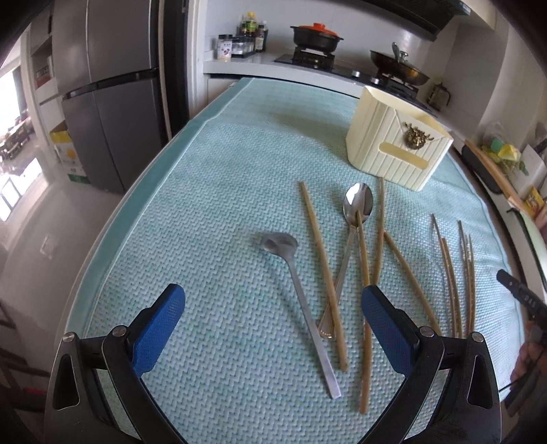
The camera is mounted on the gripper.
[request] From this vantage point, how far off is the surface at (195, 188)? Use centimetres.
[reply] 25.5 cm
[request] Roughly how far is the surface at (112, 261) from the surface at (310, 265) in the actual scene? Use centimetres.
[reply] 20.9 cm
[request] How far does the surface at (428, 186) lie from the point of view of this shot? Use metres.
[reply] 0.346 m
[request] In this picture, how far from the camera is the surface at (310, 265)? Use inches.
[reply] 8.2 in
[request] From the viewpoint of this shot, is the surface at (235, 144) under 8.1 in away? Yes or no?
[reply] No
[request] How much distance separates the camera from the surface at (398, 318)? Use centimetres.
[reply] 7.4 cm
